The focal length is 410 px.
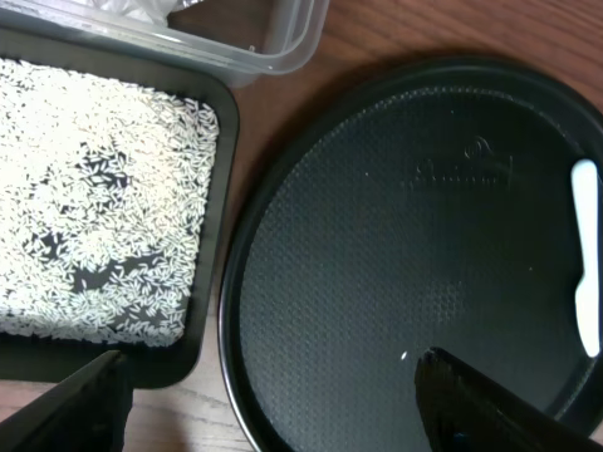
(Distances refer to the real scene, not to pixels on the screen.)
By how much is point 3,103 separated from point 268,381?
247 mm

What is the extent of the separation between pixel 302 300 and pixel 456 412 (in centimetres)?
21.5

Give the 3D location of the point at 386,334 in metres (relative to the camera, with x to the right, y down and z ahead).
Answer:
(0.064, 0.083, 0.316)

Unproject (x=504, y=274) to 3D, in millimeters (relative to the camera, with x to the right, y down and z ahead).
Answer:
(162, 39, 336)

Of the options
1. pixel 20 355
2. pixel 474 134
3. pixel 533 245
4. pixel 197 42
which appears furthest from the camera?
pixel 533 245

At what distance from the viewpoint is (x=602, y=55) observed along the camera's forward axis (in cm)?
33.7

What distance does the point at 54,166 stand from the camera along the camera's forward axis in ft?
0.783

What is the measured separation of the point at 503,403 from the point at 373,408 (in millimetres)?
279

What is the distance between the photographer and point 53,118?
235 mm

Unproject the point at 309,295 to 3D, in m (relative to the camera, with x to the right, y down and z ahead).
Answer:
(0.005, 0.050, 0.294)

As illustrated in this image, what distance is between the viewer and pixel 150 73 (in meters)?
0.242

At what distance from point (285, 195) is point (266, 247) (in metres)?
0.038

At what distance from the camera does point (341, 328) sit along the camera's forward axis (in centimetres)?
30.5

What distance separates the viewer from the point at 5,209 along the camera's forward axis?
23.5 centimetres

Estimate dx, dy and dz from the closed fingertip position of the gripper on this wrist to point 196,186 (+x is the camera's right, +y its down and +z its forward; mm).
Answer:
(-62, -60, 168)

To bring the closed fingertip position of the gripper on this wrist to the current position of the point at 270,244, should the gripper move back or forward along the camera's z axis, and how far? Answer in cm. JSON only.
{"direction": "forward", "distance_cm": 18.5}

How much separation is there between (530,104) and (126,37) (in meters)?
0.286

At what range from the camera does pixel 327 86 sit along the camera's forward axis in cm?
28.2

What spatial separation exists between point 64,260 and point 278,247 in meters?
0.137

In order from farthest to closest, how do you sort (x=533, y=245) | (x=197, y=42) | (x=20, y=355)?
(x=533, y=245)
(x=20, y=355)
(x=197, y=42)

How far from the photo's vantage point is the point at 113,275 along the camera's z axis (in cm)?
25.7

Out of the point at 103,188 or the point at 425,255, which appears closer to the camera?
the point at 103,188

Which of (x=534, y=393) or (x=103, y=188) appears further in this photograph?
(x=534, y=393)

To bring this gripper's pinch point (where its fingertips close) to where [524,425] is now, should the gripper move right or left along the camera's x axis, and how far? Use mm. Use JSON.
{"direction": "right", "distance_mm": 40}

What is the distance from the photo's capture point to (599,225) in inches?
13.88

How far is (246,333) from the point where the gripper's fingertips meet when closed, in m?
0.197

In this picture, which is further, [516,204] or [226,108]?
[516,204]
